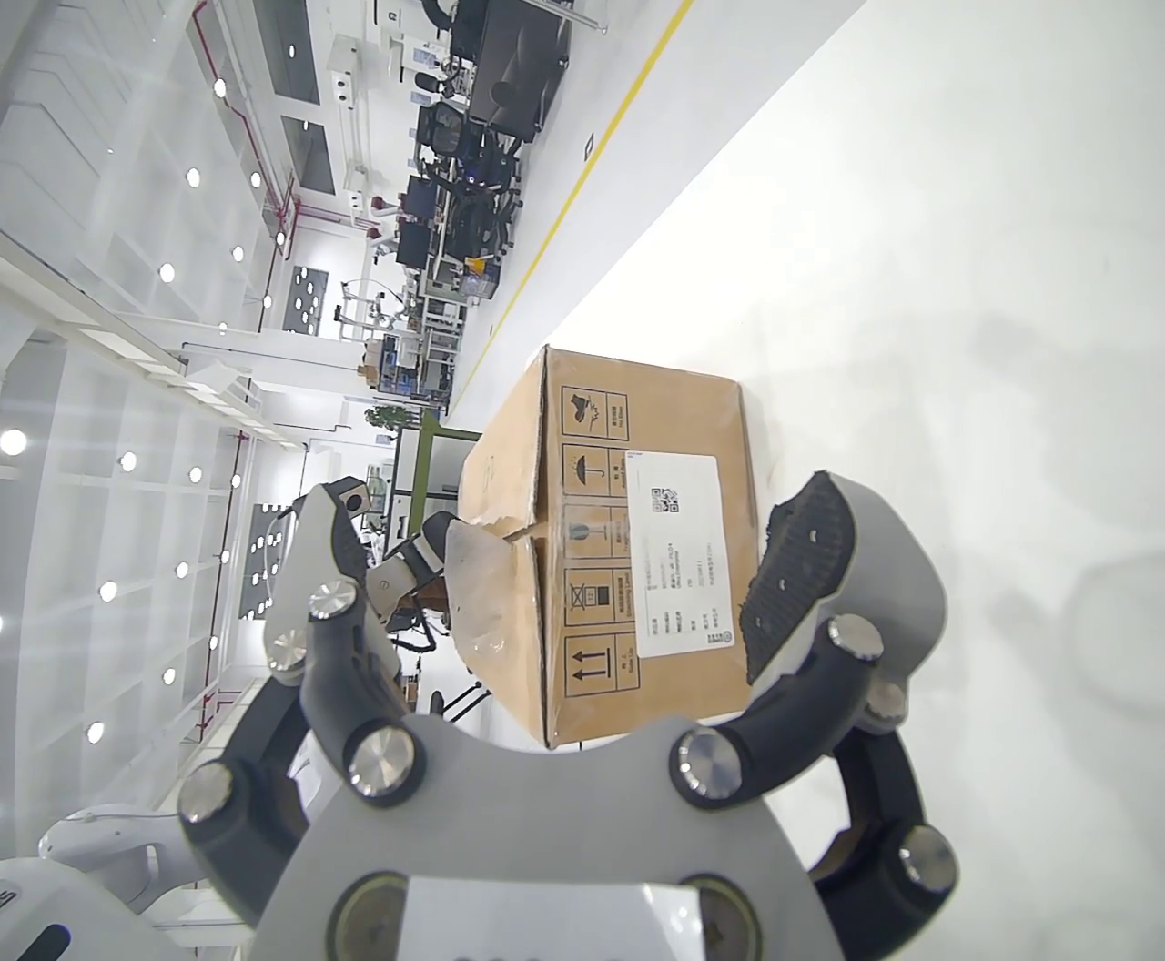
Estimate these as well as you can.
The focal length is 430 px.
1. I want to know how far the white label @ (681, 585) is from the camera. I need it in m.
0.283 m.
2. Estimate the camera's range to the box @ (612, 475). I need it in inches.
10.9 in.
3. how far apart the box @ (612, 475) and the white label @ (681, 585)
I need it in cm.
8.6 cm.
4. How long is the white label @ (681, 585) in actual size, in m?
0.132 m.
